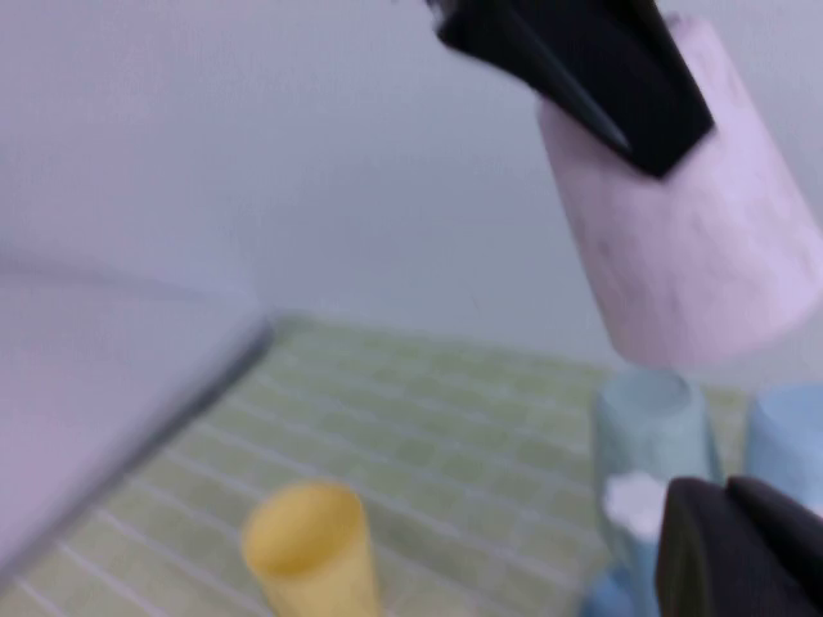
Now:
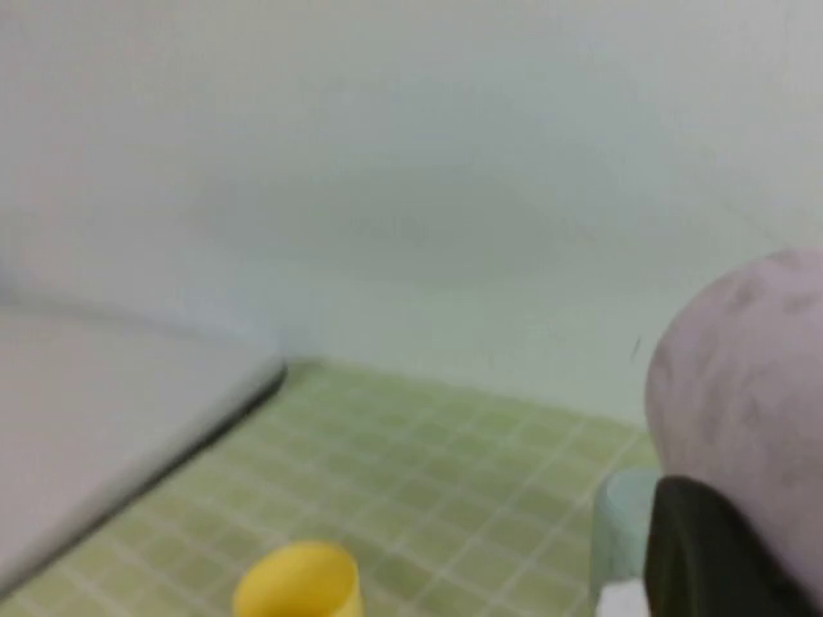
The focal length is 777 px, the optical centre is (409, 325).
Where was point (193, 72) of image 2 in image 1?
out of view
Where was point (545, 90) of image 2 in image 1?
out of view
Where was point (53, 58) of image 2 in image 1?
out of view
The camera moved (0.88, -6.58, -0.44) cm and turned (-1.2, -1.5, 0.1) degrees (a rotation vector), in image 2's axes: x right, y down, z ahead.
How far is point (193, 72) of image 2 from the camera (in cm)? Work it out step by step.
In image 1: out of view, so can't triangulate
Depth ~ 75.8 cm
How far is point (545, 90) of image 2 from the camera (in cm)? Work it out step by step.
In image 1: out of view, so can't triangulate
Depth ~ 56.7 cm
